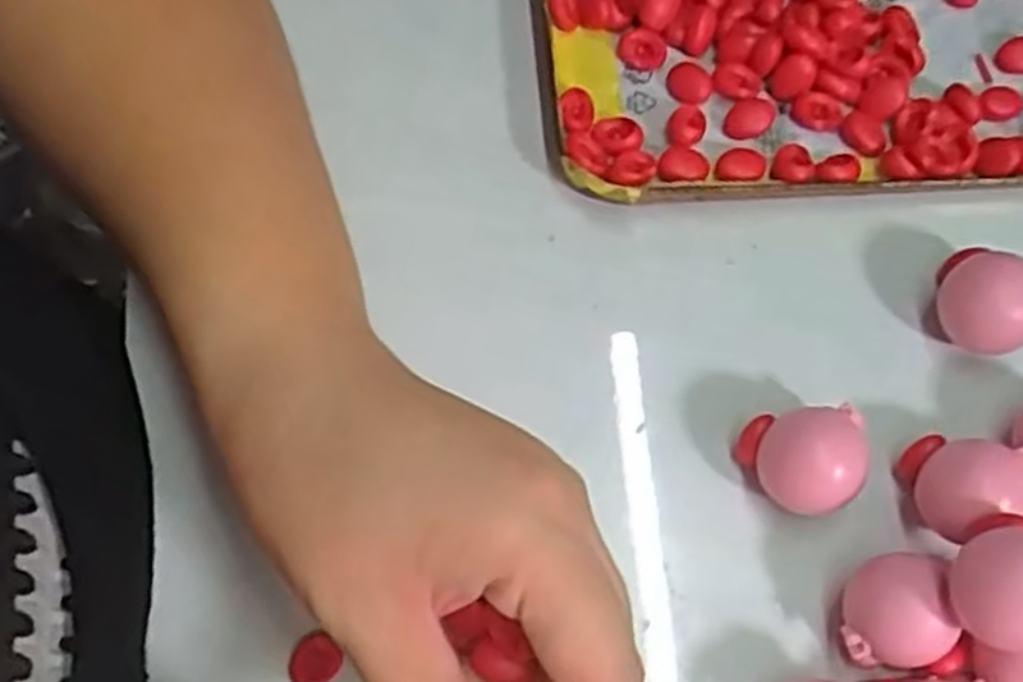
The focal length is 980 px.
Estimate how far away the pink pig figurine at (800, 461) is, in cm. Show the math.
Edges: (731, 456), (869, 456)
Real size ≈ 3.8 cm
Size in pixels = 869 − 731 = 138 px
Depth = focal length × real size ÷ size in pixels = 980 × 3.8 ÷ 138 = 27.0 cm
